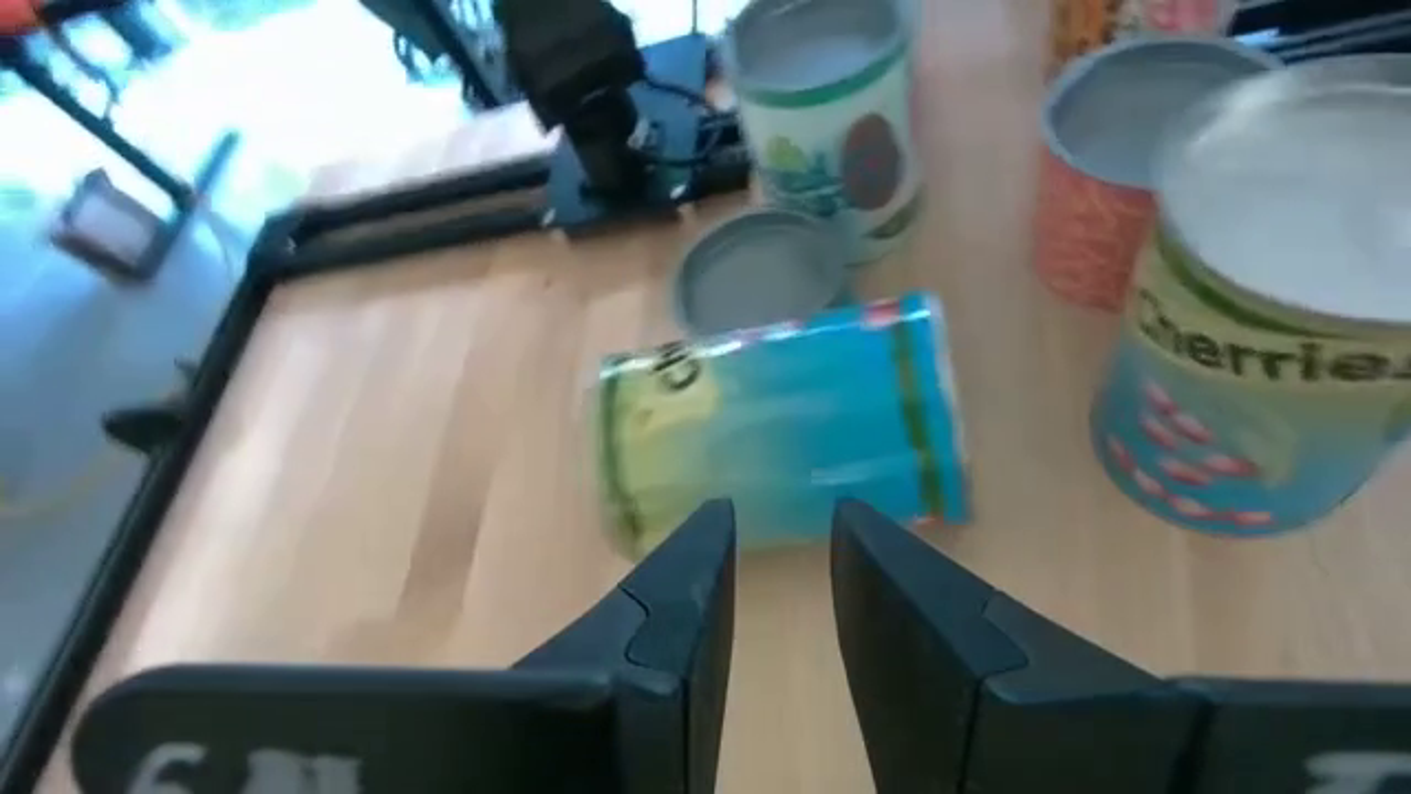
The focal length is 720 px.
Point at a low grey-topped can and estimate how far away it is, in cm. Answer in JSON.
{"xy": [761, 274], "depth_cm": 26.7}
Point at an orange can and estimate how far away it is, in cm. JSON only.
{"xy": [1101, 177], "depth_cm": 20.5}
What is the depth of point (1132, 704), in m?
0.040
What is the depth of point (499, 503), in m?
0.473
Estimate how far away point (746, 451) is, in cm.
19.0
